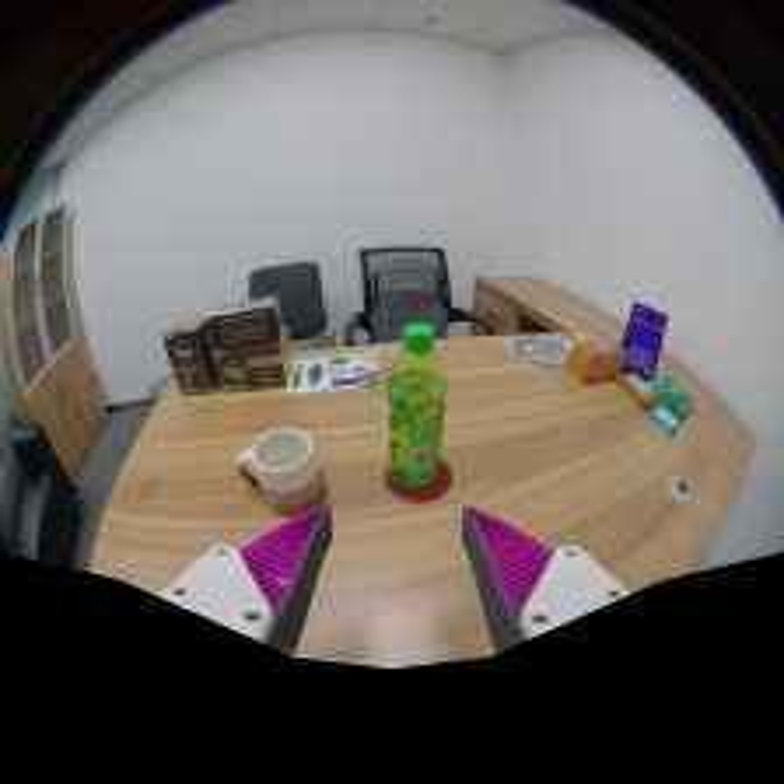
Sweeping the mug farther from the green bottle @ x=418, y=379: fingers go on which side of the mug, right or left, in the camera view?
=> right
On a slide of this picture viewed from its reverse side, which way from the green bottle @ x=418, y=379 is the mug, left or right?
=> right
